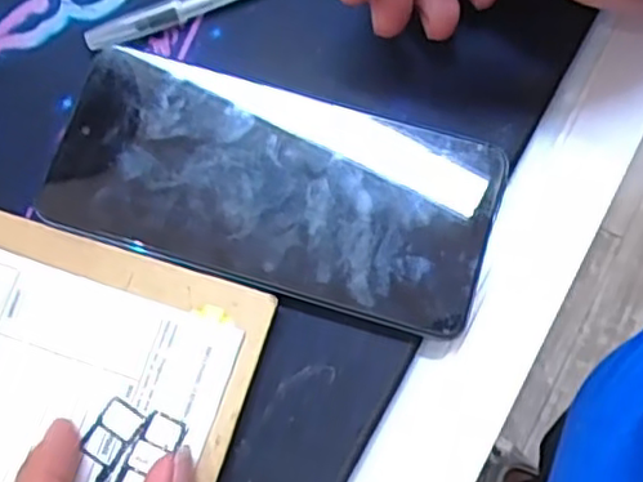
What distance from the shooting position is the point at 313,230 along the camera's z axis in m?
0.28

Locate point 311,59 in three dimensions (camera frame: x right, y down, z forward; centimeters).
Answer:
(-0.4, -7.1, 30.3)

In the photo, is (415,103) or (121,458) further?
(415,103)

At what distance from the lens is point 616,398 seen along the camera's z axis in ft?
1.05

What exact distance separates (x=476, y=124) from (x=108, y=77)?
139 mm

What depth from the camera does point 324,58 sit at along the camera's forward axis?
0.30 metres

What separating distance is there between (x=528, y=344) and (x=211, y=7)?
0.587 feet

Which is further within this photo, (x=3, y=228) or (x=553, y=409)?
(x=553, y=409)

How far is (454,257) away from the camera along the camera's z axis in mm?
271

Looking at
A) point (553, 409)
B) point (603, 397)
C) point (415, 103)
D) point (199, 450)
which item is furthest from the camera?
point (553, 409)

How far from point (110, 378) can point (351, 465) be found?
8.8cm

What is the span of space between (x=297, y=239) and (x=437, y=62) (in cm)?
9.0

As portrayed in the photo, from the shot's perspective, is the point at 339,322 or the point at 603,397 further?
the point at 603,397

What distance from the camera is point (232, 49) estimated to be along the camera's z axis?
0.998ft

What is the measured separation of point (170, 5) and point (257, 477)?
0.18 metres

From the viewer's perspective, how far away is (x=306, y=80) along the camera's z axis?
0.30m

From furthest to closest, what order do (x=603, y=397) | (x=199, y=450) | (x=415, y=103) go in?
(x=603, y=397)
(x=415, y=103)
(x=199, y=450)

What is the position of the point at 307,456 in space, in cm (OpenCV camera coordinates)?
(-0.5, 7.4, 26.4)

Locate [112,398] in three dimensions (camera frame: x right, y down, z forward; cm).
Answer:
(-7.2, 5.4, 26.3)

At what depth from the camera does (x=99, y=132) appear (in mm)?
287

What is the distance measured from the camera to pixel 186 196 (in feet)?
0.92

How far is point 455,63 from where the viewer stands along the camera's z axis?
299 mm

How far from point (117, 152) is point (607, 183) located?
0.18 meters
